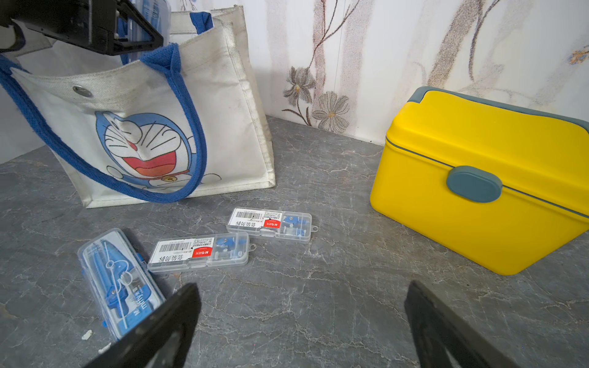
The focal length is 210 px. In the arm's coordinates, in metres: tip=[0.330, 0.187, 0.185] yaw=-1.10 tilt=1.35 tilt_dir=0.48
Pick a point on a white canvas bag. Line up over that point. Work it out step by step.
White canvas bag: pixel (229, 105)
Going straight down, the gripper lands: below the picture
Offset right in the picture ≈ -0.096 m
Offset up in the picture ≈ 0.232 m
Picture right, in the arm's axes = (cos(yaw), sin(yaw)) = (cos(-1.10), sin(-1.10)) = (0.454, -0.891)
Picture up, in the arm's axes = (-sin(yaw), cos(yaw)) = (0.891, 0.454)
Move = offset right · picture right + offset up · picture up = -0.096 · (0.454, -0.891) + 0.232 · (0.891, 0.454) = (0.163, 0.191) m
New position = tip + move = (0.330, 0.187) + (0.163, 0.191) = (0.493, 0.378) m
Distance to move = √(0.163² + 0.191²) = 0.251 m
Lined up before moving (within 0.02 m)? 0.251 ≥ 0.02, so no
